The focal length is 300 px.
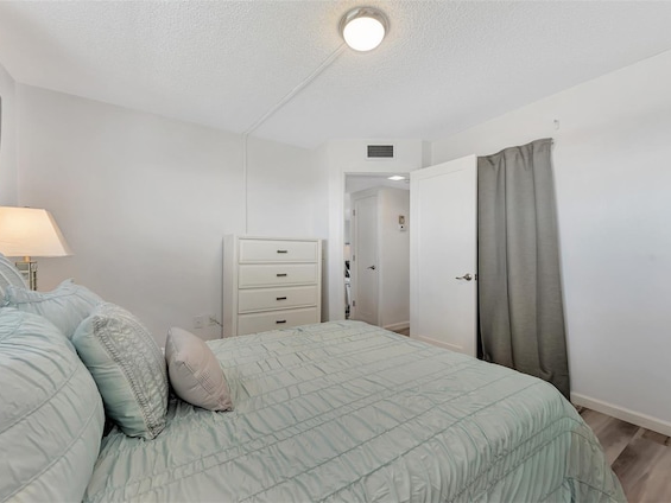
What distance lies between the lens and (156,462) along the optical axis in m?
0.77

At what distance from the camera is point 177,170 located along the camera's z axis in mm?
2934

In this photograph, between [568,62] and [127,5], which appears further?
[568,62]

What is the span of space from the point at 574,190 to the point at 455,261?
1043 millimetres

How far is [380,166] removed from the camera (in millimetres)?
3276

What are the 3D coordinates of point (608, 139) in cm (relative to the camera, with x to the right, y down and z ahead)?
(192, -79, 202)

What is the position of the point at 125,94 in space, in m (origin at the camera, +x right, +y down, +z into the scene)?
(-1.63, -1.23, 2.48)

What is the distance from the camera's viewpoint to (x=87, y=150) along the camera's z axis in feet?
8.43

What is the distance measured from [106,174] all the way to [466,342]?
11.1ft

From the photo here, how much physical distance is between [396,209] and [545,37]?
3.13 meters

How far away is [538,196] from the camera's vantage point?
230 cm

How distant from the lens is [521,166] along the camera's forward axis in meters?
2.42

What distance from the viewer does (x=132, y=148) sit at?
2.74m

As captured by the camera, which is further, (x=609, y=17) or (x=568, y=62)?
(x=568, y=62)

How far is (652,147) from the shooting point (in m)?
1.84

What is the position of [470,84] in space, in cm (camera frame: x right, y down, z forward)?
(101, -124, 221)

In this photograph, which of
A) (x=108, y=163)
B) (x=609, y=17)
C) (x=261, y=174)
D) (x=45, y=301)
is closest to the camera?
(x=45, y=301)

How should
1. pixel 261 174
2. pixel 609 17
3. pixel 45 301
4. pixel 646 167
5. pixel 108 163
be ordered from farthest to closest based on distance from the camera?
pixel 261 174
pixel 108 163
pixel 646 167
pixel 609 17
pixel 45 301

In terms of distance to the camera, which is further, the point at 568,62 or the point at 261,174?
the point at 261,174

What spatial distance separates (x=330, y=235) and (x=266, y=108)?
1.37m

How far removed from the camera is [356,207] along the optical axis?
5119 millimetres

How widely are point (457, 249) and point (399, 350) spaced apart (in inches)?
59.8

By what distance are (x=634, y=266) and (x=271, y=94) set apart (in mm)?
2877
